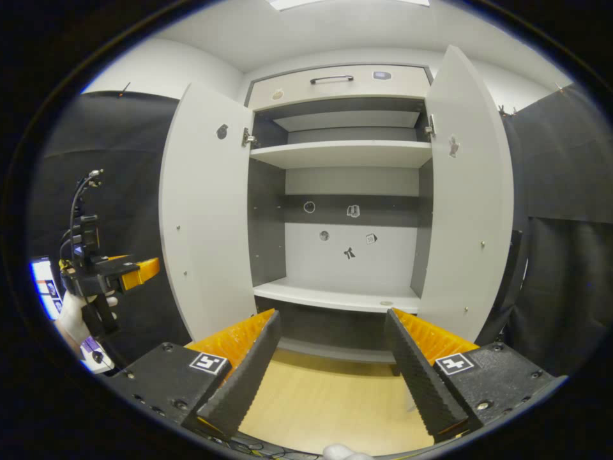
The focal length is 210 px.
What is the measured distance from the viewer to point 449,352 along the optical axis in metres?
0.07

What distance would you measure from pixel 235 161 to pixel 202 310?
425 mm

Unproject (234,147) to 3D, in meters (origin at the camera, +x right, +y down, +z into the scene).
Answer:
(-0.194, -0.242, 0.478)

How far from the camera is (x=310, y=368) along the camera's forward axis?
50.8cm

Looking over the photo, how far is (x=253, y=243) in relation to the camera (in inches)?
23.86

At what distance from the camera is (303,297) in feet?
1.74

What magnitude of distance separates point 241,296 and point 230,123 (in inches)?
21.15

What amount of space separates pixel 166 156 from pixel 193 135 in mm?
78

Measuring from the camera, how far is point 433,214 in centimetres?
38.4

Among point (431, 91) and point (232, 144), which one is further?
point (232, 144)

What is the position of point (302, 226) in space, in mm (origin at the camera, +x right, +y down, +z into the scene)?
(-16, -15, 747)

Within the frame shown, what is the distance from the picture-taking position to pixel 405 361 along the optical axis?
8.4 centimetres

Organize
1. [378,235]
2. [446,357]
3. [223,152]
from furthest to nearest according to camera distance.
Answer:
1. [378,235]
2. [223,152]
3. [446,357]

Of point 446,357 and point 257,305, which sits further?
point 257,305

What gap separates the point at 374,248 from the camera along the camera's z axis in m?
0.67

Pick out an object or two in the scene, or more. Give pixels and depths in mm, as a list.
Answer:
- open shoe cabinet (346, 211): 687 mm
- back panel (350, 255): 700 mm

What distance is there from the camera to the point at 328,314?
1.995 ft

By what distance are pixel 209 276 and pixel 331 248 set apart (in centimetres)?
43.1
